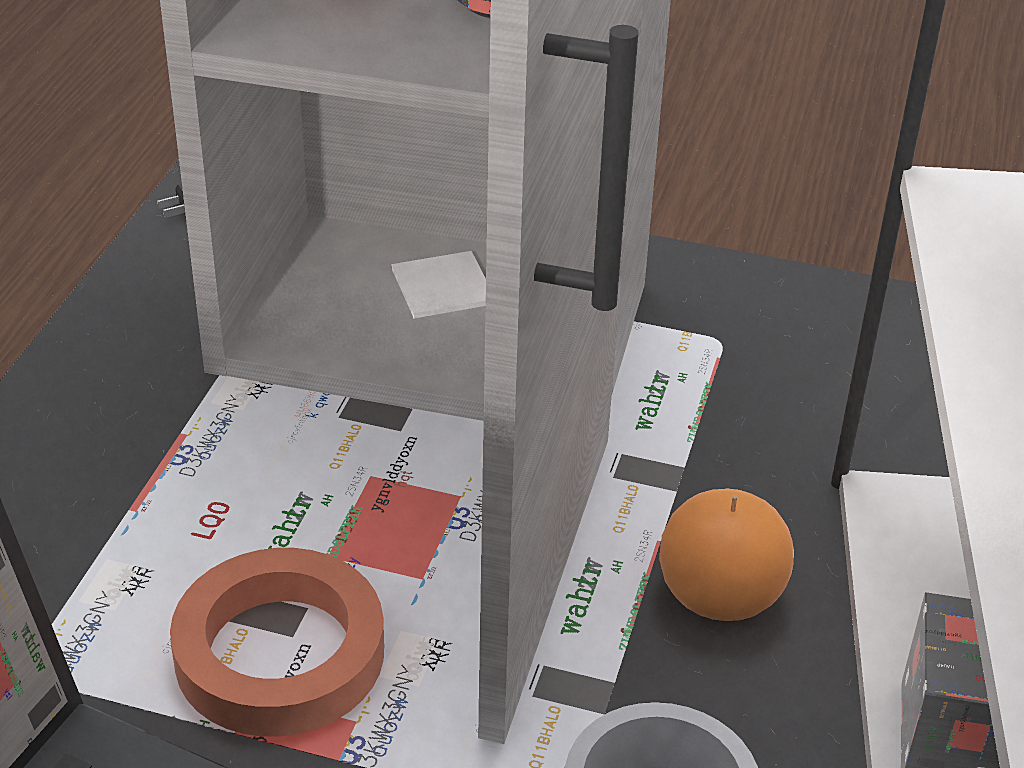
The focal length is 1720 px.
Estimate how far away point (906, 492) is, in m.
1.025
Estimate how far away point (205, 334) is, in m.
1.090
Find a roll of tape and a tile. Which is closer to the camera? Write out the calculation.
Roll of tape: pixel (286, 695), depth ≈ 87.9 cm
Tile: pixel (441, 284), depth ≈ 115.7 cm
Depths: 87.9 < 115.7
Closer to the camera: roll of tape
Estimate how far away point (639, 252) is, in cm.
112.4
